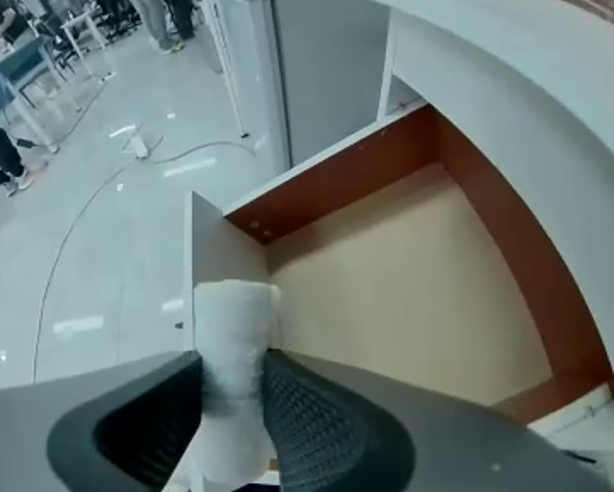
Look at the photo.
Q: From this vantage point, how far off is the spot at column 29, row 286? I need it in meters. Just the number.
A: 0.731
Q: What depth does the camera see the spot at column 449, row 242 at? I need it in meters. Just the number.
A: 0.284
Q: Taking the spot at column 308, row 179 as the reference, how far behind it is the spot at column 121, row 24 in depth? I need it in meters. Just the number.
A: 2.586
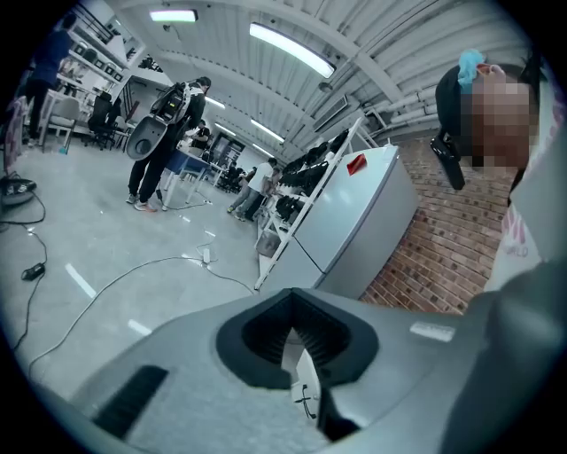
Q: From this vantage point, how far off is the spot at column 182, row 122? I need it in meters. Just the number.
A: 0.906
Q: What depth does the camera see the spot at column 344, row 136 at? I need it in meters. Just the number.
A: 1.066
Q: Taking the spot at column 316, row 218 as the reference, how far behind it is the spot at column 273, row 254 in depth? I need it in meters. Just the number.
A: 0.615
